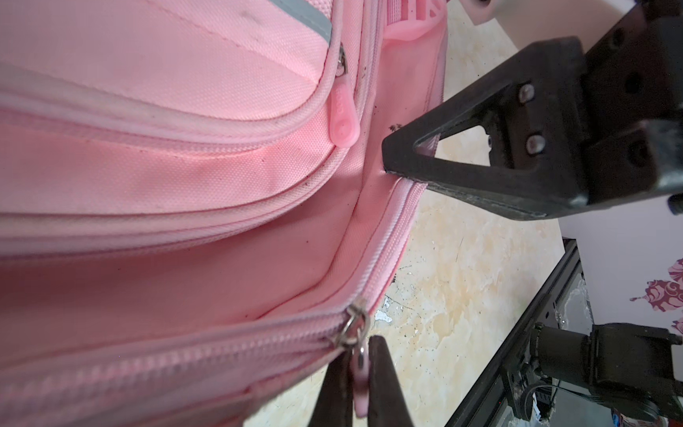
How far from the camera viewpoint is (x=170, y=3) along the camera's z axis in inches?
3.22

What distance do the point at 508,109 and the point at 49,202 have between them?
0.531 ft

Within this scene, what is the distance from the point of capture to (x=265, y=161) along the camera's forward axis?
108 millimetres

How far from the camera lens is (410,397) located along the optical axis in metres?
0.247

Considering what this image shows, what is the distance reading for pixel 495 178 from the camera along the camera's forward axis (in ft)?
0.336

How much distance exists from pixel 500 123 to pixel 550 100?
2.5 cm

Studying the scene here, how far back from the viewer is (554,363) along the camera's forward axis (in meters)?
0.346

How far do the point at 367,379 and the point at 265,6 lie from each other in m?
0.122

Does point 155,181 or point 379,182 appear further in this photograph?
point 379,182

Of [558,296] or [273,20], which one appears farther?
[558,296]

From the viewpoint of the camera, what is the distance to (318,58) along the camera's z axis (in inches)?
4.58

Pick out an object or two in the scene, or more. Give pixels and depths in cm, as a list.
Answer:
- metal slider [353,326]: 9.2 cm

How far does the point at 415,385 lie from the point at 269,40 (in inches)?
11.08

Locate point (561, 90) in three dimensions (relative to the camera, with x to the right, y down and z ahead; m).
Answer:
(0.084, -0.044, 0.095)

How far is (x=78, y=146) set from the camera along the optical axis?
0.245ft

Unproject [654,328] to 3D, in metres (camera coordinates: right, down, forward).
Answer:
(0.359, 0.124, 0.285)

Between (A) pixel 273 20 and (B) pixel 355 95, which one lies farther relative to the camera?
(B) pixel 355 95

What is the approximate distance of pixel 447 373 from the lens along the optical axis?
280 millimetres
